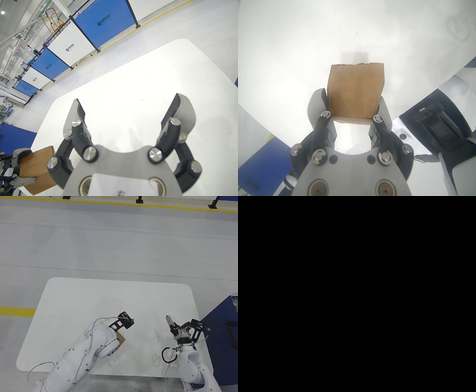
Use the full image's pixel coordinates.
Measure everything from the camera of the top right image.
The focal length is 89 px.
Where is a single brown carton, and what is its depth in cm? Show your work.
Position in the image: (357, 79)
Edge pixels: (355, 64), (355, 123)
Apparent size = 123 − 64 = 59 px
Real size ≈ 8.1 cm
Distance = focal length × real size / apparent size = 89 × 8.1 / 59 = 12.2 cm
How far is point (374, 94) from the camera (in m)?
0.108
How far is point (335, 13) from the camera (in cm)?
19.3
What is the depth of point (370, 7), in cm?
17.7
